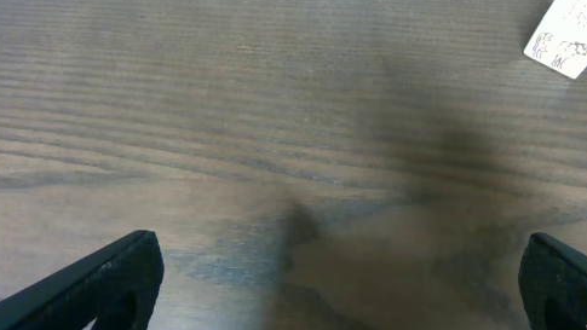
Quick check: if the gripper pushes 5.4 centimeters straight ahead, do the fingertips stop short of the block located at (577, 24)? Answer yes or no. yes
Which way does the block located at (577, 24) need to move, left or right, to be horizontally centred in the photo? left
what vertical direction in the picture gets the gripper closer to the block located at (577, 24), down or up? up
